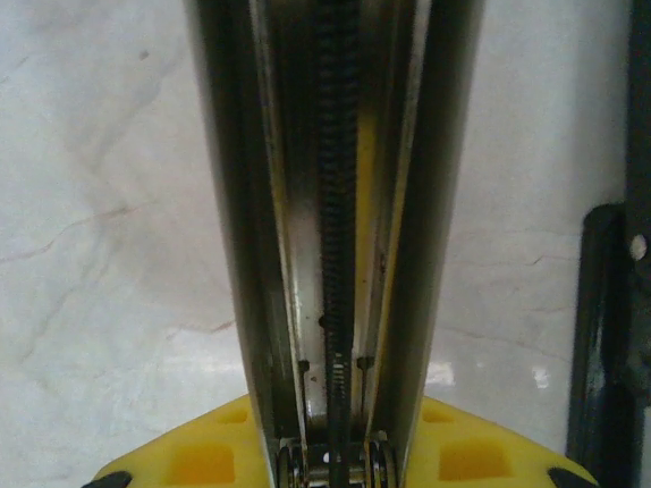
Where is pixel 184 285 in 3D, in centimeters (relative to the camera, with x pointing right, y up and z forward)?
(-5.0, -1.5, 15.8)

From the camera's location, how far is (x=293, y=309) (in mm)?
61

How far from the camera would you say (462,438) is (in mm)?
69

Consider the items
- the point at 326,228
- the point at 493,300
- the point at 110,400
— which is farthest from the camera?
the point at 110,400

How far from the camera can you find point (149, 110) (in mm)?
143

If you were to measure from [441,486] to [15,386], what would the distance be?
196mm

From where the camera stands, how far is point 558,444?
15.1cm

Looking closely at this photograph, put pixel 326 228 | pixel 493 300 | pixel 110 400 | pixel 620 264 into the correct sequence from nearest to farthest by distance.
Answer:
pixel 326 228 → pixel 620 264 → pixel 493 300 → pixel 110 400

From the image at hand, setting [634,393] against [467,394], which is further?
[467,394]

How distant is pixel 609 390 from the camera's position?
5.16 inches

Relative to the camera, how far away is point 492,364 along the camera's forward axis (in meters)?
0.147

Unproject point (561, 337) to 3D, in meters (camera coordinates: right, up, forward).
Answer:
(0.075, -0.030, 0.141)

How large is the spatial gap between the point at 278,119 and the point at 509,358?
0.415 feet

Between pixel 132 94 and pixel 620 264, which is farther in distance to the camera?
pixel 132 94

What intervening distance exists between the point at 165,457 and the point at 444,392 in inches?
4.36

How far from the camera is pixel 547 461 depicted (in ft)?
0.204

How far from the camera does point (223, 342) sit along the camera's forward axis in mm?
162

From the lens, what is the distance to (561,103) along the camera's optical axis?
0.407 feet

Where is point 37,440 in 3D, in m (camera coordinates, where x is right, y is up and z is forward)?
(-0.127, -0.087, 0.191)

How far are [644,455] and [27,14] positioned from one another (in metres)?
0.226

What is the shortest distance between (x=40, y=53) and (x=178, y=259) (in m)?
0.080

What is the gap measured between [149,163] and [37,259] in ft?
0.203
